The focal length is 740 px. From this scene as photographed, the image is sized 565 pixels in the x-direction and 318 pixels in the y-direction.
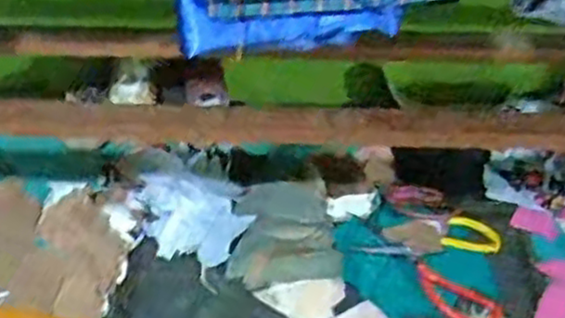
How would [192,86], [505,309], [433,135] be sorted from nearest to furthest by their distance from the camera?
[433,135]
[505,309]
[192,86]

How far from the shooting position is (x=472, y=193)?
42.31 inches

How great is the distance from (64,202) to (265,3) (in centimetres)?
49.4

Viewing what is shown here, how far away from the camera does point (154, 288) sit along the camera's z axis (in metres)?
0.92

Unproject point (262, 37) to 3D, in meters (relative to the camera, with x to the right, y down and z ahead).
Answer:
(-0.018, -0.104, 0.637)

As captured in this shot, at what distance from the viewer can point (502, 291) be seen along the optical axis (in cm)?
92.9

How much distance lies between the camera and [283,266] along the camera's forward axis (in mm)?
927

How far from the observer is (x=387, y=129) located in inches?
31.49

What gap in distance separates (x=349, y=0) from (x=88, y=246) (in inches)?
19.52

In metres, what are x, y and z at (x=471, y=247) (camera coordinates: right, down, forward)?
(0.238, 0.112, 0.968)

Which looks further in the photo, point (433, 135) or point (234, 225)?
point (234, 225)

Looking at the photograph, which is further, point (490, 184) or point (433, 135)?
point (490, 184)

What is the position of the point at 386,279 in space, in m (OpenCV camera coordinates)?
(0.126, 0.148, 0.924)

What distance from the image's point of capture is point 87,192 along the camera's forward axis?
99.5 centimetres

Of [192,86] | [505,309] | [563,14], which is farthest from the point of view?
[192,86]

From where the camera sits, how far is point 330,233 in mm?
951

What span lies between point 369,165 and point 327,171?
6.0cm

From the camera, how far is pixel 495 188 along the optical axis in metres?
1.08

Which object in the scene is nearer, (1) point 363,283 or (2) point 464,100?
(1) point 363,283

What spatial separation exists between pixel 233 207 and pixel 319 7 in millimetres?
410

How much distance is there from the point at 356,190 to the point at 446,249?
14.1 centimetres

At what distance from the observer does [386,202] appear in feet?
3.29

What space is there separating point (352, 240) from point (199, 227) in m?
0.20
